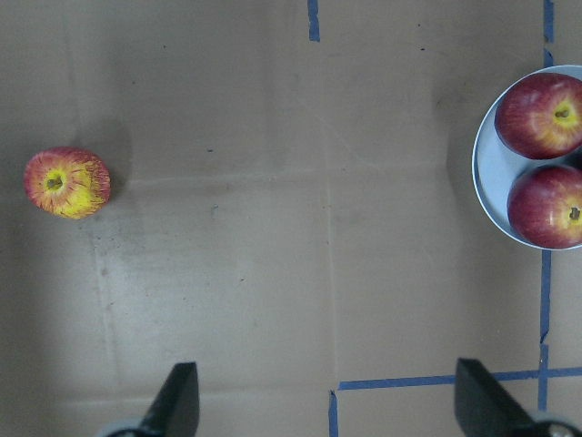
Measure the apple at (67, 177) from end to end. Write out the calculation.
Real size ≈ 6.5 cm
Opposite edges: (67, 147), (67, 218)
Apparent size = 218 - 147 = 71 px
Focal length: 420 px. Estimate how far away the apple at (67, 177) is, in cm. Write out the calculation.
Distance = focal length × real size / apparent size = 420 × 6.5 / 71 = 38.5 cm
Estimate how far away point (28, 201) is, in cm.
44.5
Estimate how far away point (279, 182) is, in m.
0.440
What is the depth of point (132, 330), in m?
0.462
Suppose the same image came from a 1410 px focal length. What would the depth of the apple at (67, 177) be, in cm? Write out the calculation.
Distance = focal length × real size / apparent size = 1410 × 6.5 / 71 = 129.1 cm
